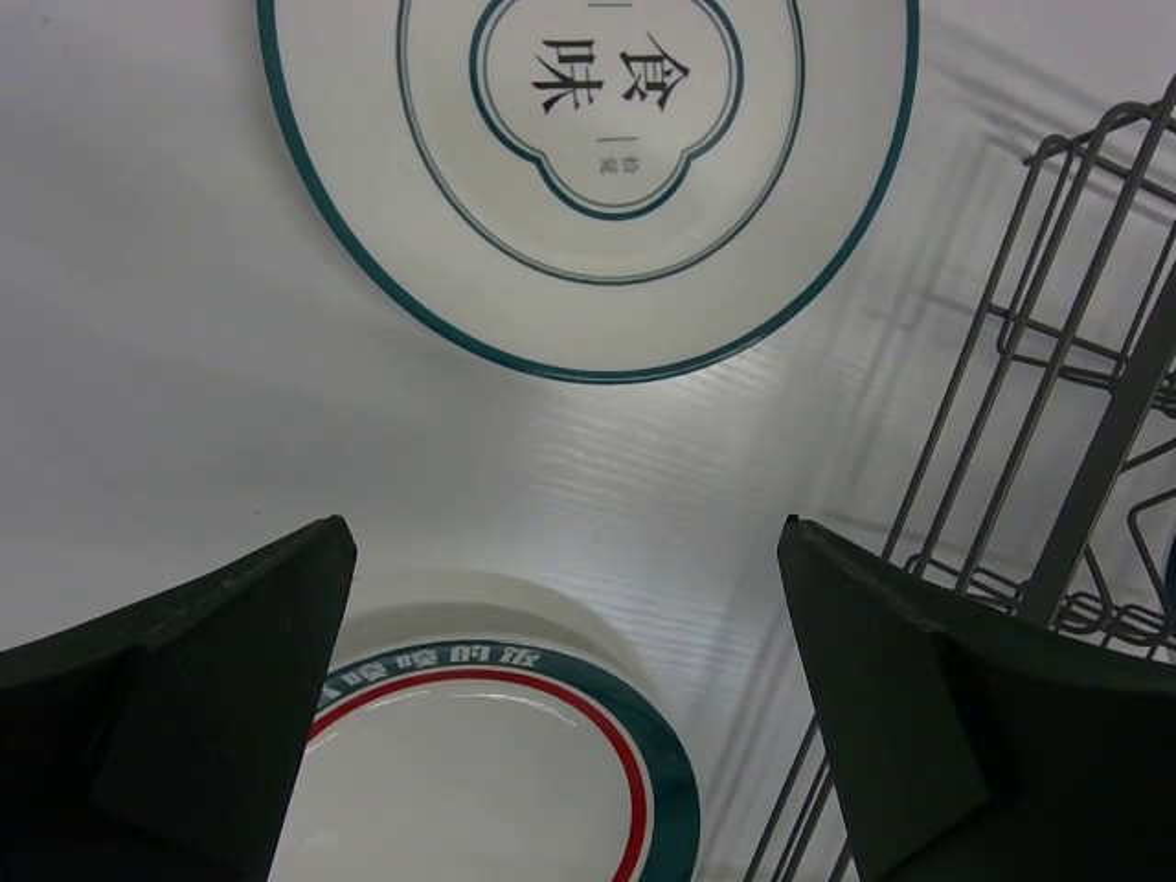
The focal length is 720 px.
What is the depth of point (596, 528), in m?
0.27
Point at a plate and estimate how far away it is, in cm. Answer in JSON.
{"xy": [601, 192], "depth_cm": 23.7}
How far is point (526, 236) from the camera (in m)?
0.23
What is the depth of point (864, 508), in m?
0.29
